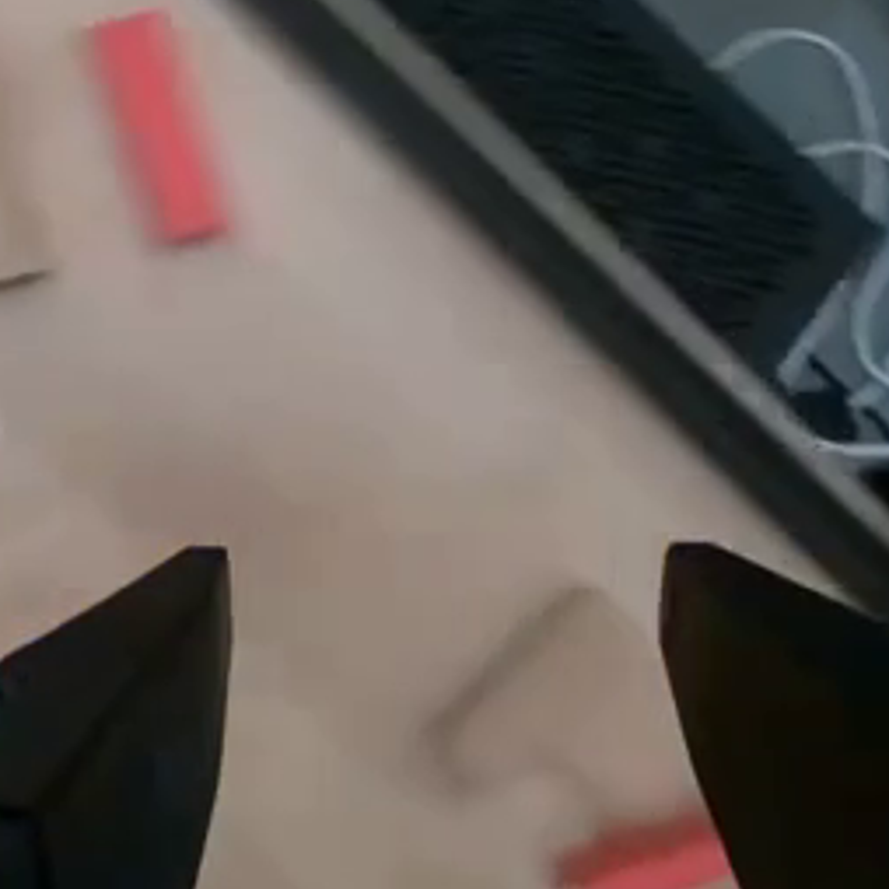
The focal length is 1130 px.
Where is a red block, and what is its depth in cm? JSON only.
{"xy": [159, 120], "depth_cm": 36.5}
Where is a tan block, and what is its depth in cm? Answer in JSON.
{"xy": [1, 222], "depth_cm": 35.9}
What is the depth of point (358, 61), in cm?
37.4
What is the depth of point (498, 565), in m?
0.390
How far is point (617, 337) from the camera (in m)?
0.388
